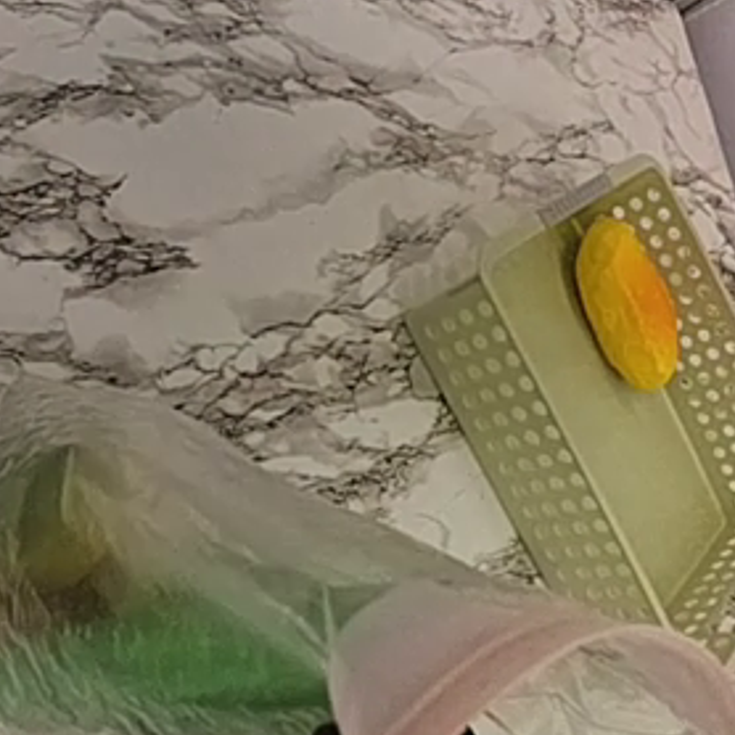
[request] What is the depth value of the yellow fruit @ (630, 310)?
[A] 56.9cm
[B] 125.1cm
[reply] A
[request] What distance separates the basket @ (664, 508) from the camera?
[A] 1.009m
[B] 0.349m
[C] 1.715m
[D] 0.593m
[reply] D
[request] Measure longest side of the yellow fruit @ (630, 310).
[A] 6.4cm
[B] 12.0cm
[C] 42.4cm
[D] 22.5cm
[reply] B
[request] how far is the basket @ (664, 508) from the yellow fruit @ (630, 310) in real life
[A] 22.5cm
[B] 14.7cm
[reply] B
